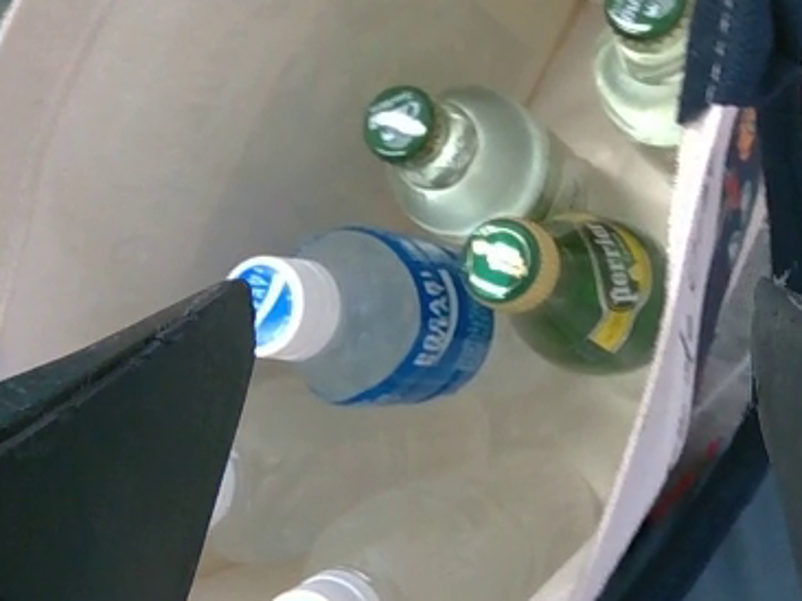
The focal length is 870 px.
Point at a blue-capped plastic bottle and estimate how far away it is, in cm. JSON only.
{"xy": [371, 310], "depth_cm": 27.7}
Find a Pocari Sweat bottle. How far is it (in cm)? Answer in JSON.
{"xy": [426, 567], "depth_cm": 27.4}
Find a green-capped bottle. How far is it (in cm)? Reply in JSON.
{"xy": [577, 281], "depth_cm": 29.7}
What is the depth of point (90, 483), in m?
0.096
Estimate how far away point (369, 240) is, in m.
0.295
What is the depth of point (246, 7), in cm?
29.9
